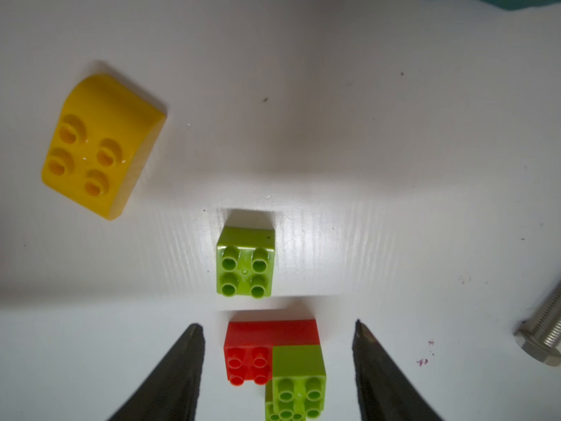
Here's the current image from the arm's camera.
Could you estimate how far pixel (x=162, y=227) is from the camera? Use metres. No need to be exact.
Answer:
0.14 m, roughly.
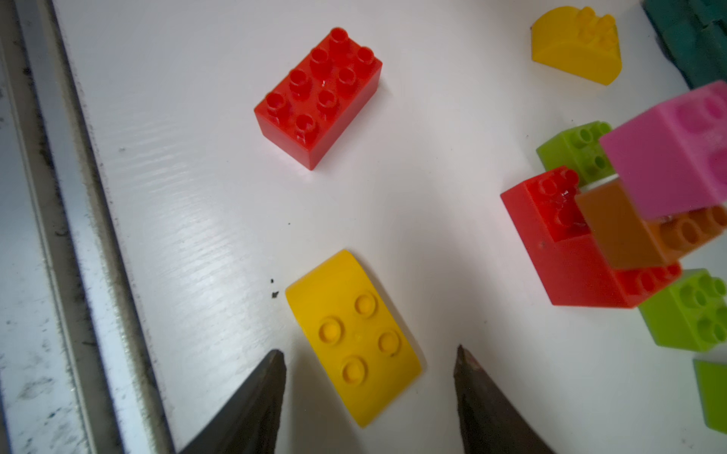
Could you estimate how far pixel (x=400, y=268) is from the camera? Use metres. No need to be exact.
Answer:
0.13 m, roughly.
